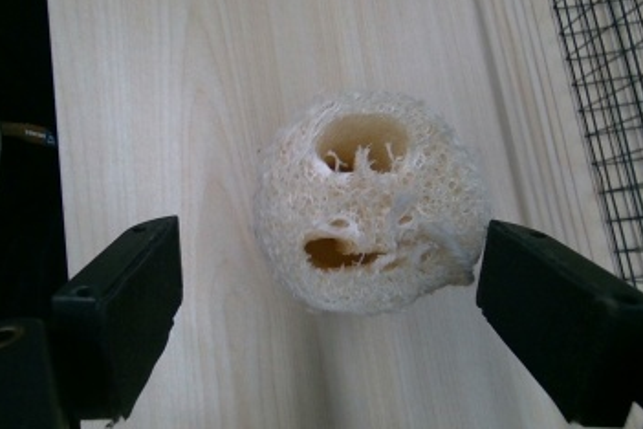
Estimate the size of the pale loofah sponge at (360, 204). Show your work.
Real span ~ 5.9 cm
Edge pixels: (258, 241), (472, 164)
Apparent span = sqrt((472 - 258)**2 + (241 - 164)**2) = 227 px
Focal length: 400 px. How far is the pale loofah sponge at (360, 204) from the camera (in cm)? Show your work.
Depth = focal length * real span / apparent span = 400 * 5.9 / 227 = 10.4 cm
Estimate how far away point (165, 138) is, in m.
0.186
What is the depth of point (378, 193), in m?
0.104
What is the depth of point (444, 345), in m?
0.174
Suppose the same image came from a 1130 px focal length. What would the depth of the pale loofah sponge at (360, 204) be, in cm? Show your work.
Depth = focal length * real span / apparent span = 1130 * 5.9 / 227 = 29.4 cm
